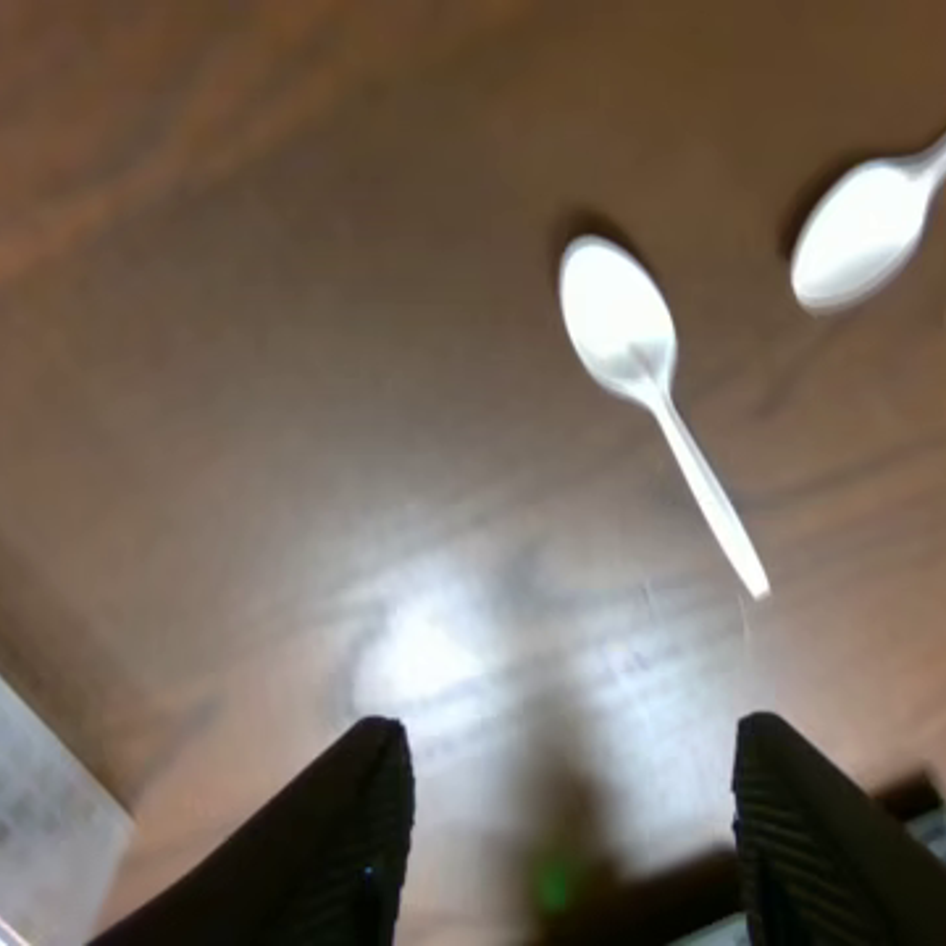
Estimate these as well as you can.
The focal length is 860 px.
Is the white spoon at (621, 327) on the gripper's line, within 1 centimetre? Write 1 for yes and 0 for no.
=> 0
